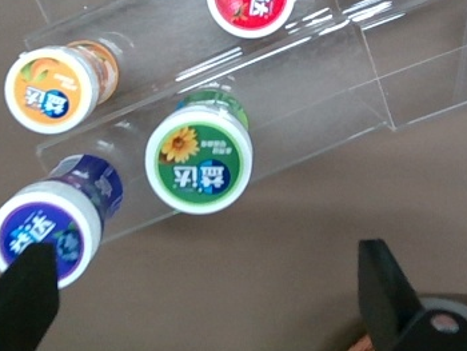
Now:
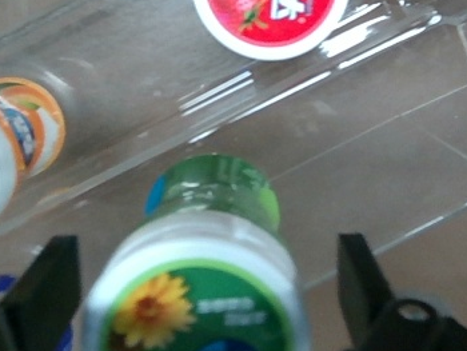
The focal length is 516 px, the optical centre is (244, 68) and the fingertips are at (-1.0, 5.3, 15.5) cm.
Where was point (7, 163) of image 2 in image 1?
[96, 86]
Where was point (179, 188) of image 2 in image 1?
[193, 103]
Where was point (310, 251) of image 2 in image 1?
[265, 156]
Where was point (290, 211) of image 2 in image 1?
[256, 130]
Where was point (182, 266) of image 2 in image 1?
[195, 124]
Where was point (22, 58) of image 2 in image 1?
[93, 28]
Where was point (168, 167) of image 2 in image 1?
[186, 96]
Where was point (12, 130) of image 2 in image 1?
[96, 69]
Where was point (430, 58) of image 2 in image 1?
[342, 43]
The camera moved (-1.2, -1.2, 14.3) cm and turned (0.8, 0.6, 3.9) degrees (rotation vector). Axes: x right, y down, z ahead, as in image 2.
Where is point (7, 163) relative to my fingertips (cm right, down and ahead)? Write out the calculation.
Match in image 1: (96, 86)
Lens distortion: small
With the camera's turn undone = (96, 86) rotated by (-0.8, -0.6, -3.9) degrees = (92, 104)
Parallax in x = 92 − 7 = 85 px
Pixels from centre = 92 − 244 = -152 px
Depth = (focal length × move right − pixels from centre × move ahead) / parallax = (516 × (-1.2) − (-152) × 14.3) / 85 = (-619.2 − (-2173.6)) / 85 = 1554.4 / 85 = 18.3 cm
Right of the camera = (x − centre x) × depth / focal length = (7 − 244) × 18.3 / 516 = -8.4 cm
Down from the camera = (y − centre y) × depth / focal length = (163 − 68) × 18.3 / 516 = 3.4 cm
From the fingertips = (right, down, depth) − fingertips = (-8.4, 3.4, 18.3) − (-1.0, 5.3, 15.5) = (-7.4, -1.9, 2.8) cm
Between the fingers? no
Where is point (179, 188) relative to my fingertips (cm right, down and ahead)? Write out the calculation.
Match in image 1: (193, 103)
Lens distortion: small
With the camera's turn undone = (193, 103) rotated by (-0.8, -0.6, -3.9) degrees = (190, 114)
Parallax in y = 114 − 188 = -74 px
Pixels from centre = 114 − 68 = 46 px
Depth = (focal length × move down − pixels from centre × move ahead) / parallax = (516 × (-1.2) − 46 × 14.3) / (-74) = (-619.2 − 657.8) / (-74) = -1277 / (-74) = 17.3 cm
Right of the camera = (x − centre x) × depth / focal length = (179 − 244) × 17.3 / 516 = -2.2 cm
Down from the camera = (y − centre y) × depth / focal length = (188 − 68) × 17.3 / 516 = 4.0 cm
From the fingertips = (right, down, depth) − fingertips = (-2.2, 4.0, 17.3) − (-1.0, 5.3, 15.5) = (-1.2, -1.3, 1.8) cm
Between the fingers? no
